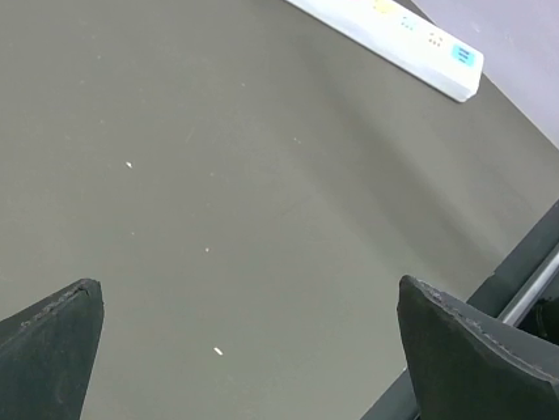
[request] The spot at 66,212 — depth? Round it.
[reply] 42 cm, roughly.
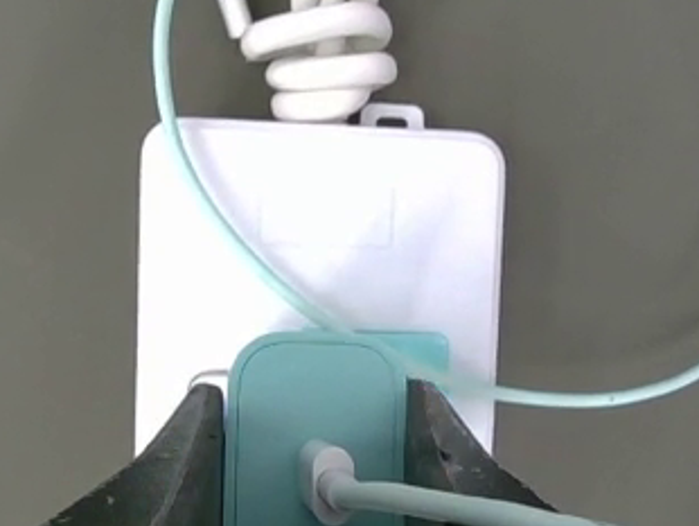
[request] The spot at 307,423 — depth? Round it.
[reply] 13 cm, roughly.
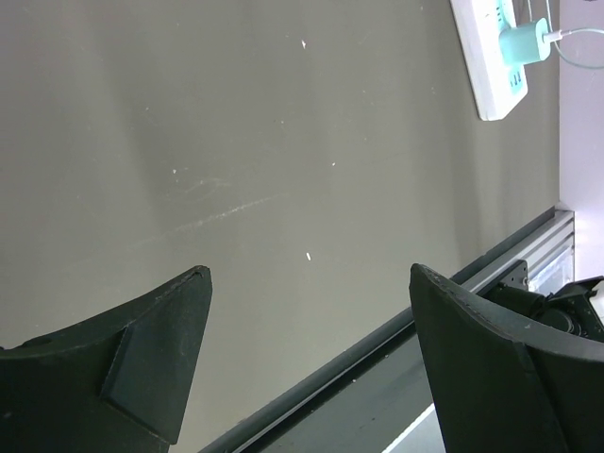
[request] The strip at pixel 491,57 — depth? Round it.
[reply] 43 cm, roughly.
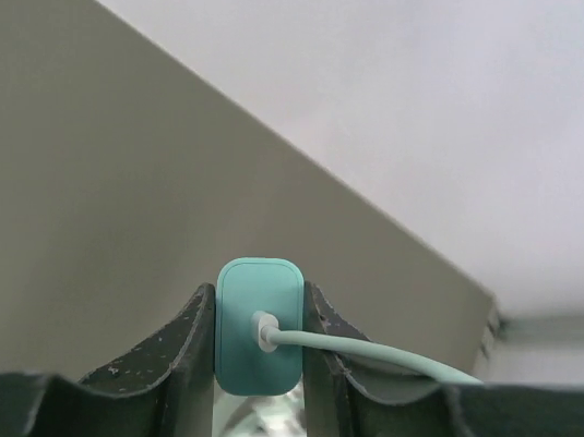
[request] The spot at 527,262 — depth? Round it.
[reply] 45 cm, roughly.
